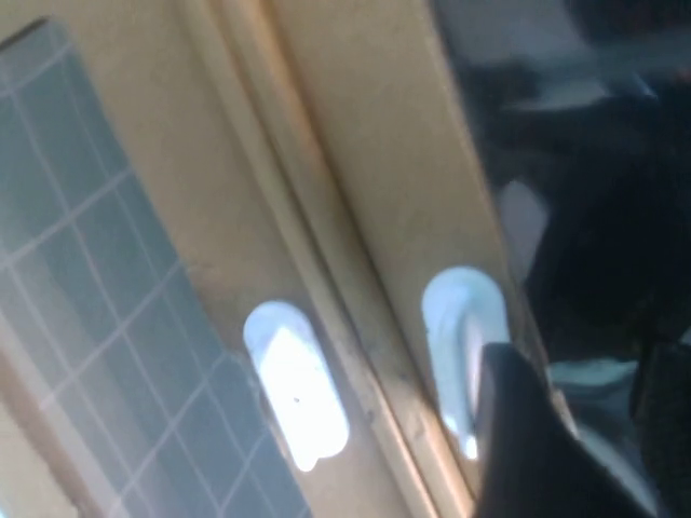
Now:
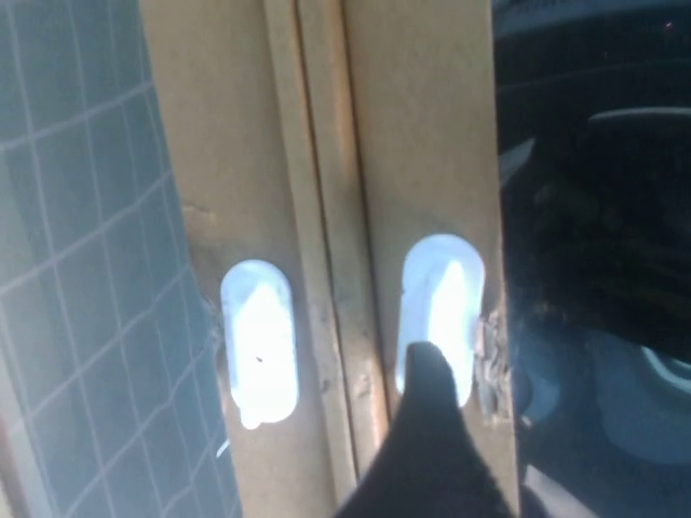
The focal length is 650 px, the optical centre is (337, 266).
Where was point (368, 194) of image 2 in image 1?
[357, 213]
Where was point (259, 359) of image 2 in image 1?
[297, 400]
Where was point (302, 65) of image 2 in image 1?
[257, 104]
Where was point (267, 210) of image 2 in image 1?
[265, 253]
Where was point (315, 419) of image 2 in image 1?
[371, 444]
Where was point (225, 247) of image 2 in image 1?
[237, 298]
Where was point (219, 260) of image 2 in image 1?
[235, 311]
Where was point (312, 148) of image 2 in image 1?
[289, 182]
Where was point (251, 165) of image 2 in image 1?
[238, 213]
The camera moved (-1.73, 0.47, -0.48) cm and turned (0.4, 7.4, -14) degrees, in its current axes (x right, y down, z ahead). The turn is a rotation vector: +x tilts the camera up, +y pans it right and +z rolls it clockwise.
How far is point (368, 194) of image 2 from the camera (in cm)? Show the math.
Same point in image 1: (357, 213)
Lens distortion: small
With the camera's turn undone = (357, 213) rotated by (-0.4, -7.4, 14) degrees = (285, 214)
Parallax in x = 285 − 368 = -83 px
Pixels from centre = 285 − 337 = -52 px
Depth = (focal length × move right − pixels from centre × move ahead) ÷ parallax = (650 × (-1.73) − (-52) × (-0.48)) ÷ (-83) = (-1124.5 − 24.96) ÷ (-83) = -1149.46 ÷ (-83) = 13.8 cm
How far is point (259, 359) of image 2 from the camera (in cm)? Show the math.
Same point in image 1: (297, 400)
Lens distortion: small
With the camera's turn undone = (297, 400) rotated by (-0.4, -7.4, 14) degrees = (180, 383)
Parallax in x = 180 − 259 = -79 px
Pixels from centre = 180 − 337 = -157 px
Depth = (focal length × move right − pixels from centre × move ahead) ÷ parallax = (650 × (-1.73) − (-157) × (-0.48)) ÷ (-79) = (-1124.5 − 75.36) ÷ (-79) = -1199.86 ÷ (-79) = 15.2 cm
